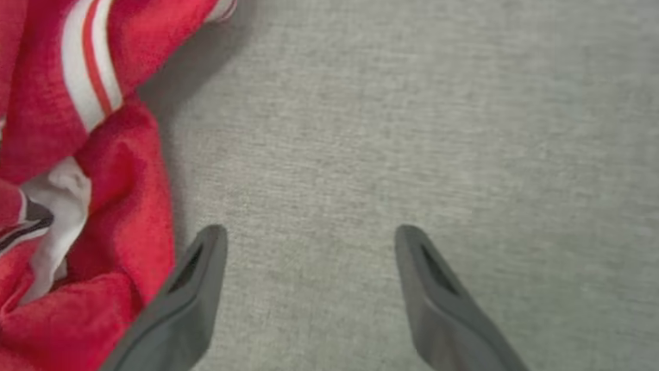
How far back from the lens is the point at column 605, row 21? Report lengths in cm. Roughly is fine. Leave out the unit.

15

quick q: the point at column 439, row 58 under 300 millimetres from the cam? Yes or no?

yes

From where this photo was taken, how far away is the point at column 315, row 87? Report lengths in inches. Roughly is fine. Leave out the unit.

6

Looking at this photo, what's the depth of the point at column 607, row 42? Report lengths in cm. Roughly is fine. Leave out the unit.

14

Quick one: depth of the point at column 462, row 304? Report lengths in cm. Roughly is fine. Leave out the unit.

8

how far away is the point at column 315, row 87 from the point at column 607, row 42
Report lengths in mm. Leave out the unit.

98

